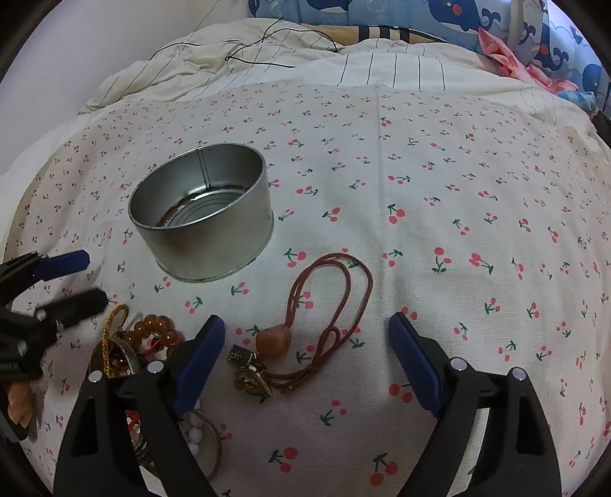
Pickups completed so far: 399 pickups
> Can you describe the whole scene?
An empty-looking metal tin and some jewelry, including a corded piece and a pile of beads, rest on a fabric printed with small cherries. Black gripper fingers with dark blue pads reach in from the bottom of the view. Behind them are rumpled cream bedding with thin dark stripes and a blue fabric with a whale pattern.
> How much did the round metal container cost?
The photo can't tell me what it cost.
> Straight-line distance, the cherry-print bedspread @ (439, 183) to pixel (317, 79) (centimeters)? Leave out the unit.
37.8
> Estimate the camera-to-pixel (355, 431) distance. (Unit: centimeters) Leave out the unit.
7.9
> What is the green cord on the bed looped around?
The cord is brown, not green.
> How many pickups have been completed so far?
So far, 399 pickups have been completed.
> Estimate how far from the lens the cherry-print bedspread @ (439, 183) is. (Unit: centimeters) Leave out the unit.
16.4
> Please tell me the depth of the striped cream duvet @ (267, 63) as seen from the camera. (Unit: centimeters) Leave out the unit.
49.1
